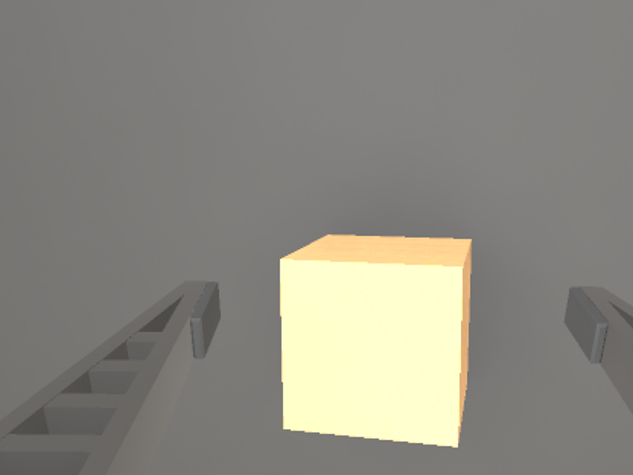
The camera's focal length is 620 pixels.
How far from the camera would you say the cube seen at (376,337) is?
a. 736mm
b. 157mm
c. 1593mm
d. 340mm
b
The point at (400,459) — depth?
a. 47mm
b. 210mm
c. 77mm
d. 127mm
b
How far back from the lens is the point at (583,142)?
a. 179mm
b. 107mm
a
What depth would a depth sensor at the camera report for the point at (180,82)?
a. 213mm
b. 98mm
a
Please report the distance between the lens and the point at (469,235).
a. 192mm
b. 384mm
a
